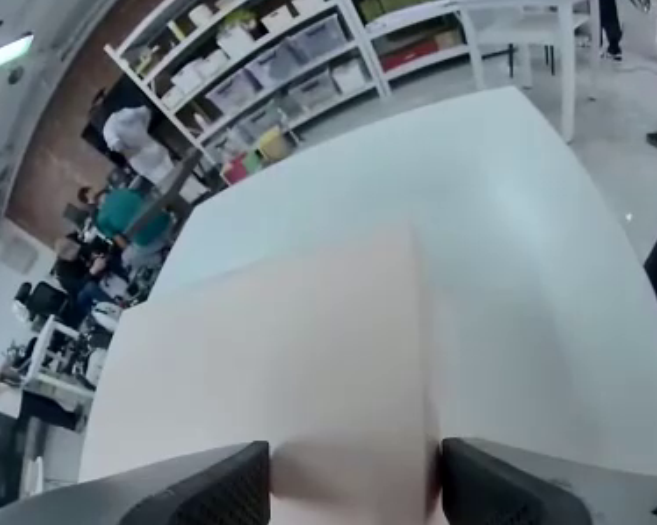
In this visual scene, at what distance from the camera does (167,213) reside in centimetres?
244.7

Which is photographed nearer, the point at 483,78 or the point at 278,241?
the point at 278,241

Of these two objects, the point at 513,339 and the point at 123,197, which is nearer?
the point at 513,339

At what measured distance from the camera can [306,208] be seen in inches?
14.09

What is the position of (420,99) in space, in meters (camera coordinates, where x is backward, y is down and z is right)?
(-2.320, -1.587, 0.834)

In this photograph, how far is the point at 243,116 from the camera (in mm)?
2782

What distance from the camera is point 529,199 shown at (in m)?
0.205

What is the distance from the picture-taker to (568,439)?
0.331 ft

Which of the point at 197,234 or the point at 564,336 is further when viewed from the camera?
the point at 197,234

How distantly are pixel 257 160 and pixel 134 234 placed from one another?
1526 millimetres

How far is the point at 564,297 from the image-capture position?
0.148m

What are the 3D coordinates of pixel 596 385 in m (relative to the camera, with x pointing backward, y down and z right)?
(-0.108, 0.071, 0.170)

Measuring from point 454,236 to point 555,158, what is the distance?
5.55 inches

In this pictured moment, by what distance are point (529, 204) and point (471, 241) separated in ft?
0.217

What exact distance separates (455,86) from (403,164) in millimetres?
2706

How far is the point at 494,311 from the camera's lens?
0.564 feet

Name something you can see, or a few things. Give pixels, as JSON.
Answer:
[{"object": "pink box", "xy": [292, 339]}]

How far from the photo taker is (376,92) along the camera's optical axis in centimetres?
273.8
